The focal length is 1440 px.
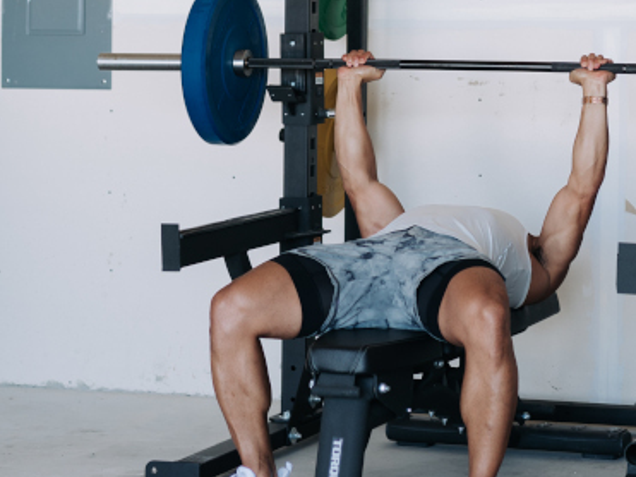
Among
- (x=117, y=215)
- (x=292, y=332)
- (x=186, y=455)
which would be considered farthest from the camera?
(x=117, y=215)

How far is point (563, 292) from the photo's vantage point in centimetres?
387

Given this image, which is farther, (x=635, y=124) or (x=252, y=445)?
(x=635, y=124)

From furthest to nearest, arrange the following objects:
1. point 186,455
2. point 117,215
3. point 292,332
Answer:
point 117,215
point 186,455
point 292,332

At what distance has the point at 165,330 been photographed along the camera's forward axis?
4.29 meters

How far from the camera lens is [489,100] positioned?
3870 millimetres

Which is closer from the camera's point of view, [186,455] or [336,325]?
[336,325]

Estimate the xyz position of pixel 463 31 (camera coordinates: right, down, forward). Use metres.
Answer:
(0.39, -0.56, 3.87)

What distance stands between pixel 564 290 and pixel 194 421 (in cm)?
106

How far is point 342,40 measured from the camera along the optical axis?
4.03 metres

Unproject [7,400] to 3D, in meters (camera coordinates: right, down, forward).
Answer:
(-0.88, 0.47, 4.28)

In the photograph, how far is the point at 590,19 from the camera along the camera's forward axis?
3726 mm

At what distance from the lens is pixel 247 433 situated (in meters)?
2.91

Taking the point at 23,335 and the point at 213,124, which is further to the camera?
the point at 23,335

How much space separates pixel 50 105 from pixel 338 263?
1685mm

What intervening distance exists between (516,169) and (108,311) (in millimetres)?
1314

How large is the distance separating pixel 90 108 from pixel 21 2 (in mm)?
377

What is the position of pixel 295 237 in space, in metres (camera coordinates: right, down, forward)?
(-0.05, 0.00, 3.38)

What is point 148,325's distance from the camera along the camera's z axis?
14.1 feet

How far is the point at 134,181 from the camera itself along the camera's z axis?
14.0ft

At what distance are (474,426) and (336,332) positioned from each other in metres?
0.33

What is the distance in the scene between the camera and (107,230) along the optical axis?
14.2 feet

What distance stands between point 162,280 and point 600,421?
1406 millimetres
